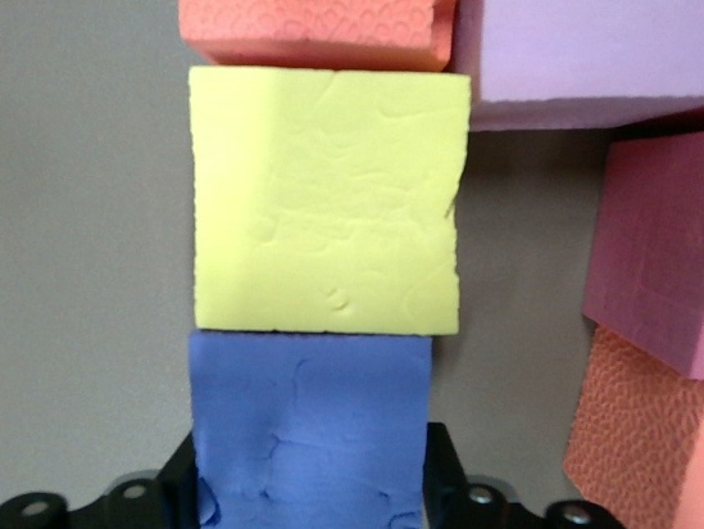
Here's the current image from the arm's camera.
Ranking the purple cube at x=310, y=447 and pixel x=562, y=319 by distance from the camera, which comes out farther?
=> pixel x=562, y=319
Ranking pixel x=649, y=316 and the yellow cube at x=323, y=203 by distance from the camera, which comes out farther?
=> pixel x=649, y=316
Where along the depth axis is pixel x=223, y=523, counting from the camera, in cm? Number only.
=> 12.4
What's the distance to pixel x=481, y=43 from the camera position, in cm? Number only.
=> 10.7
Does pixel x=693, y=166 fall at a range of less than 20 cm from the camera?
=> yep
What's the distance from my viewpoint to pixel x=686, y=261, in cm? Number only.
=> 12.5
